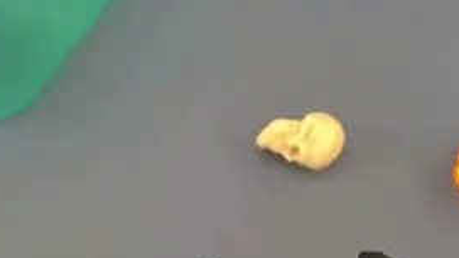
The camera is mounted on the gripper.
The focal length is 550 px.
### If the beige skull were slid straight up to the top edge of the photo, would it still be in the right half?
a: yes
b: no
a

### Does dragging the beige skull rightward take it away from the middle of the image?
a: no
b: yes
b

